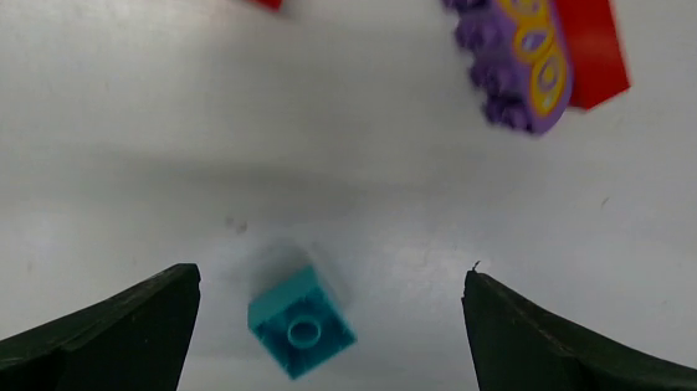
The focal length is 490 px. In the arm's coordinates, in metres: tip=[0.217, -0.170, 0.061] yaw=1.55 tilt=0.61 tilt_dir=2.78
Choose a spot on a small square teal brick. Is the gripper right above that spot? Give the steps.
Small square teal brick: at (296, 320)
Going straight down, the gripper lands at: (304, 227)
Gap right in the image ≈ -0.007 m
Gap up in the image ≈ -0.030 m
Image right, in the arm's axes = (cos(yaw), sin(yaw)) = (cos(1.55), sin(1.55)) = (0.021, 1.000)
Image up, in the arm's axes = (-sin(yaw), cos(yaw)) = (-1.000, 0.021)
Move = gap right × image right + gap up × image up = -0.007 × (0.021, 1.000) + (-0.030) × (-1.000, 0.021) = (0.030, -0.008) m
Goal = tip + move = (0.217, -0.170) + (0.030, -0.008) = (0.247, -0.178) m
Length of the move = √(0.030² + (-0.008)²) = 0.031 m
Lined up (within 0.02 m)? 0.031 ≥ 0.02, so no
